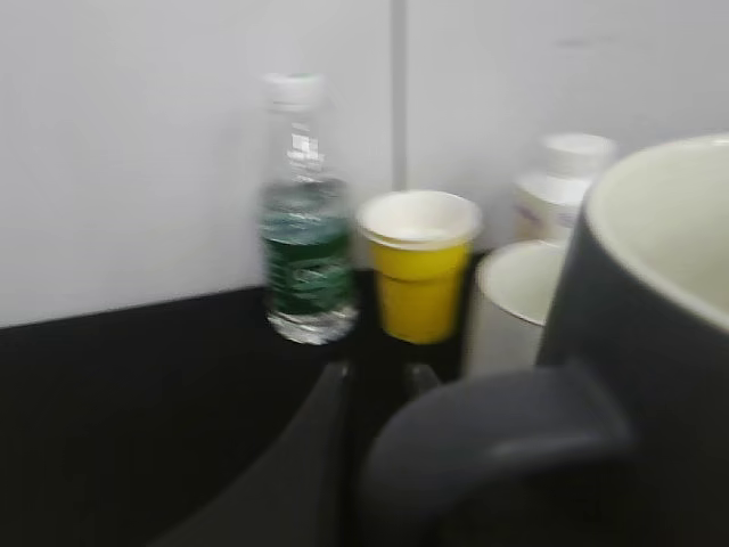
Q: Quick one: depth of the surface at 475,127?
A: around 414 mm
Q: Tell me how far into the scene the surface at 480,86 sits, measured from the camera.
A: around 401 mm
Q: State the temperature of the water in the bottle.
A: Can't tell from the photo.
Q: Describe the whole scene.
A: Several containers stand on a black surface against a pale wall, including a clear plastic bottle, yellow paper cups, a white bottle and a whitish cup. A large dark gray mug with a handle fills the right foreground, and dark gripper fingers reach in from the bottom. The image is somewhat blurry.
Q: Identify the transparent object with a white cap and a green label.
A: It is a plastic water bottle.
Q: How far off is the yellow paper cup located at 419,264 from whoever took this picture?
A: around 325 mm
